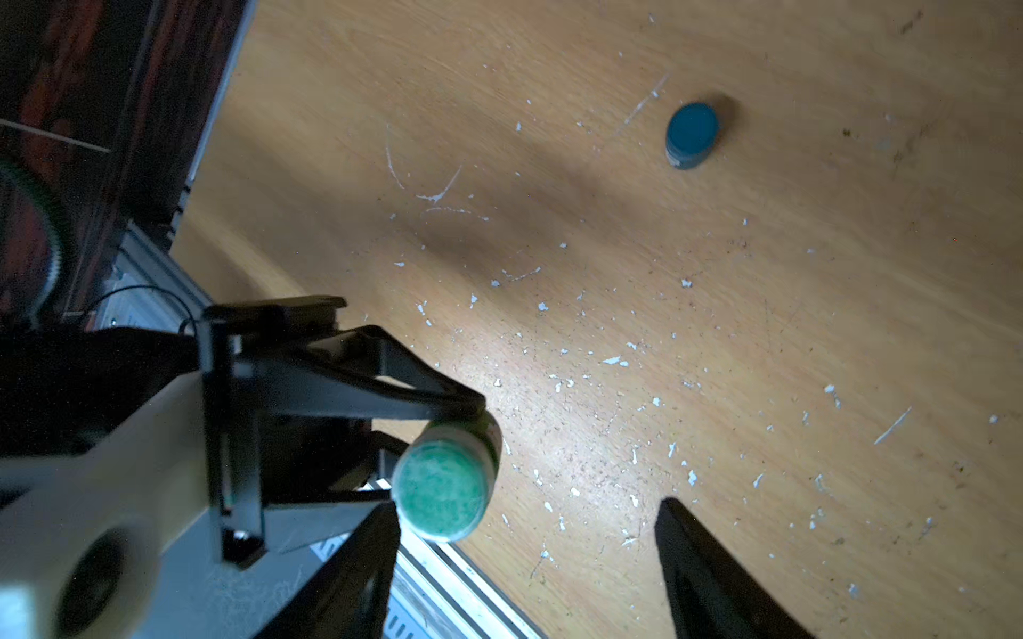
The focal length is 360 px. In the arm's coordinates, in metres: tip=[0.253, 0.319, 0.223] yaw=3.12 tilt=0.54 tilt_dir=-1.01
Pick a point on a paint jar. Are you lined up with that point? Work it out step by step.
Paint jar: at (445, 471)
Going straight down, the gripper lands at: (600, 375)
Gap right in the picture ≈ -0.028 m
Gap up in the picture ≈ 0.003 m
Picture right, in the arm's axes = (cos(yaw), sin(yaw)) = (cos(3.12), sin(3.12)) = (-1.000, 0.022)
Picture up, in the arm's axes = (-sin(yaw), cos(yaw)) = (-0.022, -1.000)
Move = gap right * picture right + gap up * picture up = -0.028 * (-1.000, 0.022) + 0.003 * (-0.022, -1.000) = (0.028, -0.004) m
Target = tip + move = (0.253, 0.319) + (0.028, -0.004) = (0.281, 0.315) m
Distance to move = sqrt(0.028^2 + (-0.004)^2) = 0.028 m
Lined up (within 0.02 m)? 0.028 >= 0.02, so no
